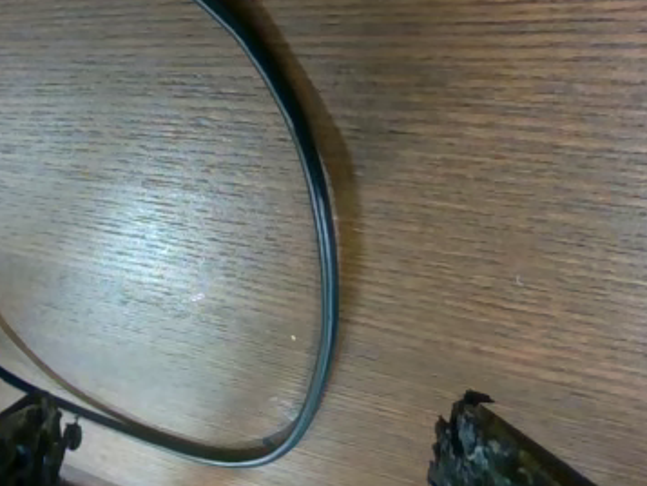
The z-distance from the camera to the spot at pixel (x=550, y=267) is 134 mm.
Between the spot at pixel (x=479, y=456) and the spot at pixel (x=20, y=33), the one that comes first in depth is the spot at pixel (x=479, y=456).
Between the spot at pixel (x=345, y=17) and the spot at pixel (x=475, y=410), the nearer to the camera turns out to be the spot at pixel (x=475, y=410).
